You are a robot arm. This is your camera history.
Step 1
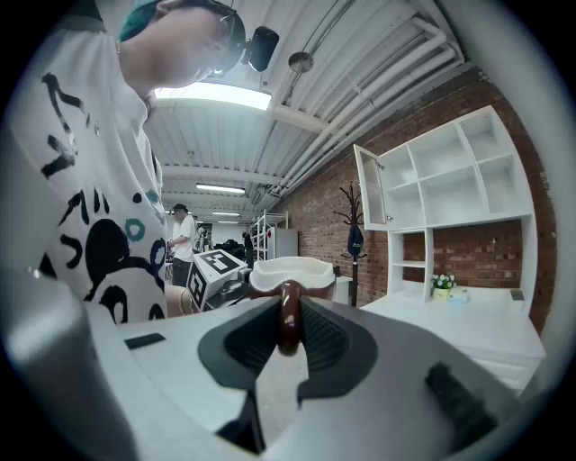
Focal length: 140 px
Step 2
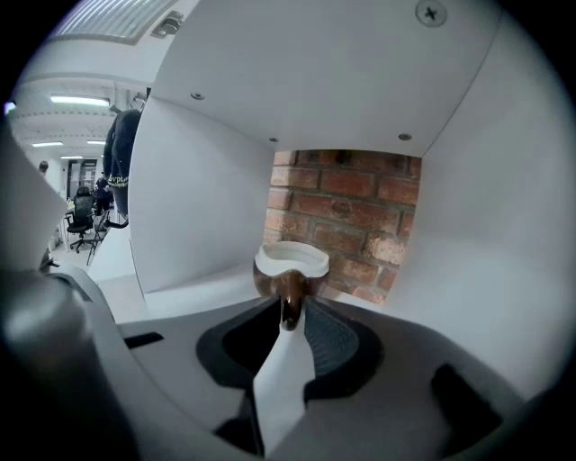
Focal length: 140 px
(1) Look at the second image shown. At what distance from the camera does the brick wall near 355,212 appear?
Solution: 26.1 cm
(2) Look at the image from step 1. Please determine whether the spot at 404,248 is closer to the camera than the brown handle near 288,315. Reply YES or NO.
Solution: NO
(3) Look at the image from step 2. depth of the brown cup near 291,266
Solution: 13.6 cm
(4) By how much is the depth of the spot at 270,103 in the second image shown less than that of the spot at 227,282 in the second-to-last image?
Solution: 7.9 cm
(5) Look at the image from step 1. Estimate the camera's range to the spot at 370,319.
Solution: 6.1 cm
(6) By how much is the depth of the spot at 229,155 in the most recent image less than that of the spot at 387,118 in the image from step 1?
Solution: 92.4 cm
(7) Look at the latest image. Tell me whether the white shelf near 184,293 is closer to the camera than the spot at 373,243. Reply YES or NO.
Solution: YES
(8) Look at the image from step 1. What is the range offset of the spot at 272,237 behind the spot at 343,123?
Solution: 147.4 cm
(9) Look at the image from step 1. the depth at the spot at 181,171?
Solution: 260.4 cm
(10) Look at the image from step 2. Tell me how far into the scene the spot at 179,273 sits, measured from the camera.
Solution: 15.2 cm
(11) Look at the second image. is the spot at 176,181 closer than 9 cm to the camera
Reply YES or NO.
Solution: NO
